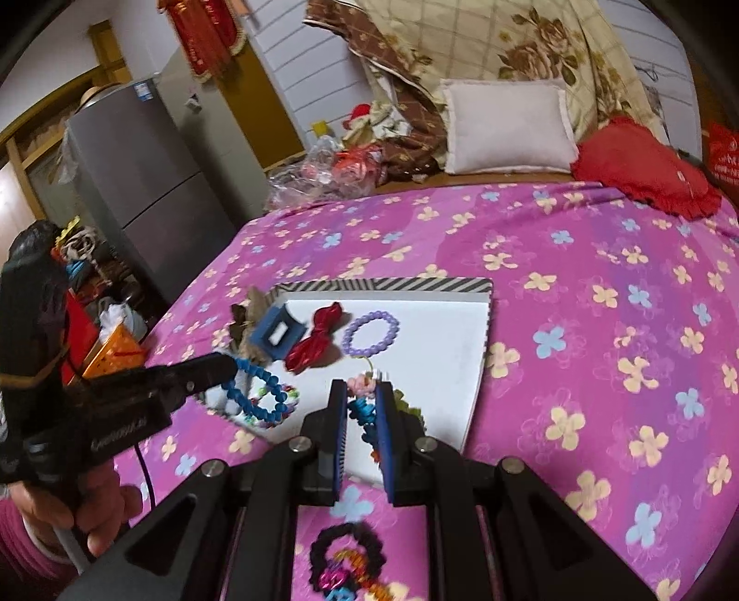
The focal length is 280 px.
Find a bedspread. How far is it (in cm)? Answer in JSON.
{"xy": [594, 355], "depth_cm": 19.9}
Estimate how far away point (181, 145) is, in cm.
107.5
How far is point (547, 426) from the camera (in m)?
0.182
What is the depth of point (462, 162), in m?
0.692
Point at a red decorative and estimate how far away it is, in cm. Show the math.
Location: (309, 349)
Opposite edges: (293, 372), (338, 303)
Size in pixels = √((338 − 293)² + (372 − 303)²) = 82 px
True size ≈ 10.1 cm
Depth = focal length × true size ÷ size in pixels = 280 × 10.1 ÷ 82 = 34.5 cm
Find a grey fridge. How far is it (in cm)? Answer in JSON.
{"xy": [144, 191], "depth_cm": 96.9}
